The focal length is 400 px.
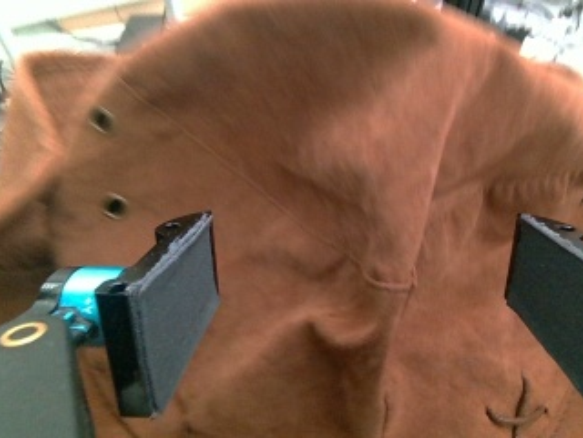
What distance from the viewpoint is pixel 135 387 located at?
0.235 ft

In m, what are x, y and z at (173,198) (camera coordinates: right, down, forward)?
(-0.050, -0.009, 0.173)

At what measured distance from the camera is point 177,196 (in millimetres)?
173

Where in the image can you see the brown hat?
(348, 165)

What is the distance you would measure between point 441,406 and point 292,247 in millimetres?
95

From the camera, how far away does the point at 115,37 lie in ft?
6.77

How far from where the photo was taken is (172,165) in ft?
0.56

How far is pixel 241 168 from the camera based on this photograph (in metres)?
0.17

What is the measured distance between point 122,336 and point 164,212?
0.360 feet

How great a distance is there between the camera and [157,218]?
0.17 metres

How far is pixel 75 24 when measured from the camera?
6.916 feet

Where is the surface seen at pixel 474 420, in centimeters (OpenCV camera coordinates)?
(7.8, 8.6, 16.2)

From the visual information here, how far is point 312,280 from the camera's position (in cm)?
17.3

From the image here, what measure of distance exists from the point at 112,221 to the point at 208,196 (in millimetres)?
42

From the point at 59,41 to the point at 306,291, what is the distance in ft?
7.76
